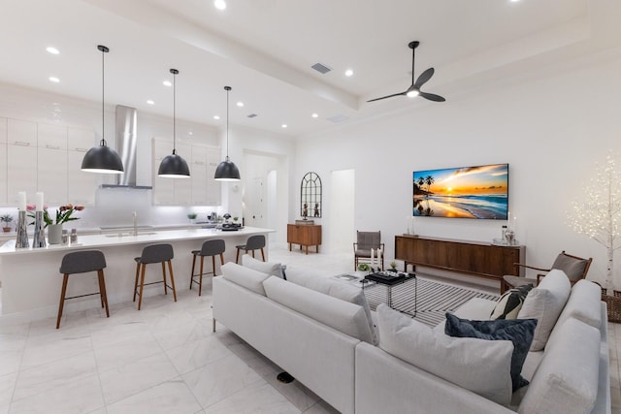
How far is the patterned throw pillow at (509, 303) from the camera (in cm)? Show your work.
Opposite edges: (490, 318), (532, 284)
Physical size ≈ 39.4 cm
Apparent size = sqrt((532 - 490)^2 + (318 - 284)^2) = 54 px
Focal length ≈ 280 px
Depth = focal length * physical size / apparent size = 280 * 39.4 / 54 = 204.3 cm
